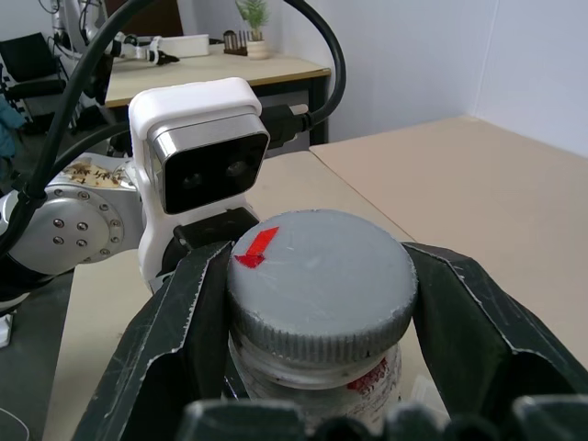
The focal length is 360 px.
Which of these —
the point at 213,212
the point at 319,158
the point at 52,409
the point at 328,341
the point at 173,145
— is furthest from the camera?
the point at 319,158

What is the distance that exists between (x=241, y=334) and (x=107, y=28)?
4.88 inches

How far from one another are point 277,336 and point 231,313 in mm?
15

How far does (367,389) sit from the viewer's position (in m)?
0.086

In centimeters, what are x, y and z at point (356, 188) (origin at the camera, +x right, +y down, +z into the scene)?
(10.8, -5.0, 57.3)

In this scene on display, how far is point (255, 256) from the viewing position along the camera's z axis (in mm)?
90

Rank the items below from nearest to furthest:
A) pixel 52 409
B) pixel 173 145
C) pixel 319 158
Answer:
pixel 173 145 → pixel 52 409 → pixel 319 158

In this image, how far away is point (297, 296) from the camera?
81mm

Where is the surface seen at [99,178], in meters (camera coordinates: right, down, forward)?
(-0.108, -0.024, 0.206)

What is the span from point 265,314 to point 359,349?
21mm

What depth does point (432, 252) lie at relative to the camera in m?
0.084

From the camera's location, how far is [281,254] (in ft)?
0.296

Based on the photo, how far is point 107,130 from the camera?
0.179 meters

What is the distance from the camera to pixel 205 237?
0.161m

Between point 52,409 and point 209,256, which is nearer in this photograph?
point 209,256

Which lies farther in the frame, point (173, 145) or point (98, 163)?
point (98, 163)

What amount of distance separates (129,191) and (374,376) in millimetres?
178

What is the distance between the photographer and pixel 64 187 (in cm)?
19.8

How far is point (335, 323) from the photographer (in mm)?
75

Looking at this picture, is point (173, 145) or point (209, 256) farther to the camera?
point (173, 145)

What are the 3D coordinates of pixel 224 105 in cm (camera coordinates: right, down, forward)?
(-2.4, -4.3, 13.5)

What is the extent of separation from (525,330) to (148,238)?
159 mm

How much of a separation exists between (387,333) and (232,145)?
3.46 inches
